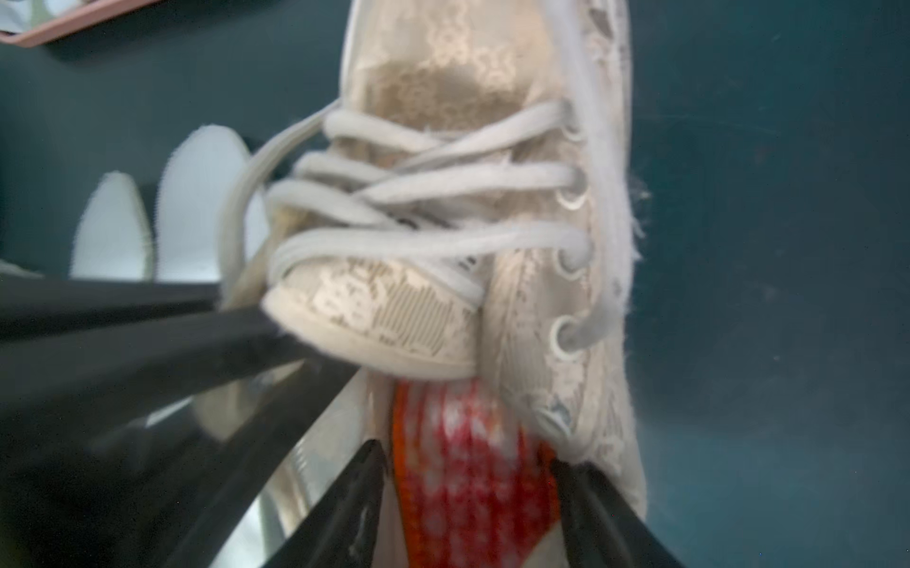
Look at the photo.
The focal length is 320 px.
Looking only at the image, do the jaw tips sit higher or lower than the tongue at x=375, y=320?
lower
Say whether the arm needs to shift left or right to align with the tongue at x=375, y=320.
left
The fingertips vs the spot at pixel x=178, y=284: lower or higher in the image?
lower
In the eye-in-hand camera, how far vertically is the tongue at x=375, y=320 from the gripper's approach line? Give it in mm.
up by 52
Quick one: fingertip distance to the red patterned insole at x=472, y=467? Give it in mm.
9
